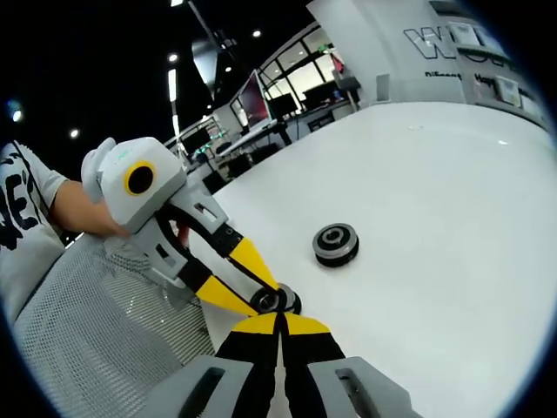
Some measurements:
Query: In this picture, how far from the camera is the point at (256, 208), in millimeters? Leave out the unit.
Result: 338
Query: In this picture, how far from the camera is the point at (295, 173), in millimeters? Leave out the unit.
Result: 396
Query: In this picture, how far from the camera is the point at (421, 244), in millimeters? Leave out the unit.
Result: 127
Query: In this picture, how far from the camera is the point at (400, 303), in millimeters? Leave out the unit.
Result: 101
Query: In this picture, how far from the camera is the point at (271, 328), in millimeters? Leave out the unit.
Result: 80
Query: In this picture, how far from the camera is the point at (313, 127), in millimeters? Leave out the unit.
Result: 1948
